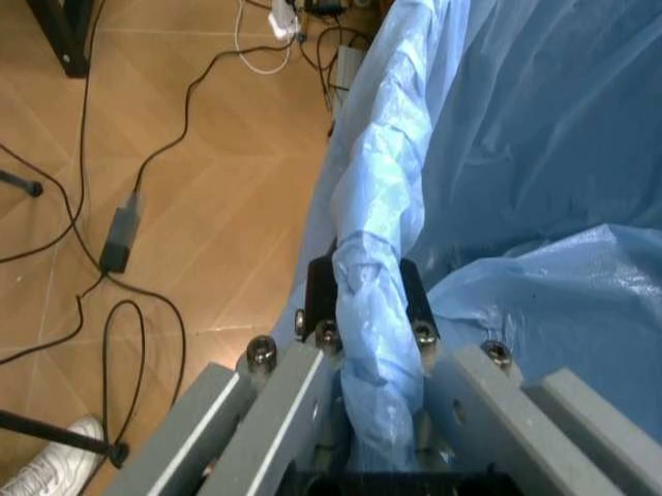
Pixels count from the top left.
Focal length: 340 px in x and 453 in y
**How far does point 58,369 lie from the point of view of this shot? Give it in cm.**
76.6 centimeters.

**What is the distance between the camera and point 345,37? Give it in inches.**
48.6 inches.

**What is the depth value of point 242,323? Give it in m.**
0.859 meters.

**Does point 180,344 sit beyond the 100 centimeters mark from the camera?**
No.

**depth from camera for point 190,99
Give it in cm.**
105.5 centimeters.

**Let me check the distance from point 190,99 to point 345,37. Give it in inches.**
22.8 inches.

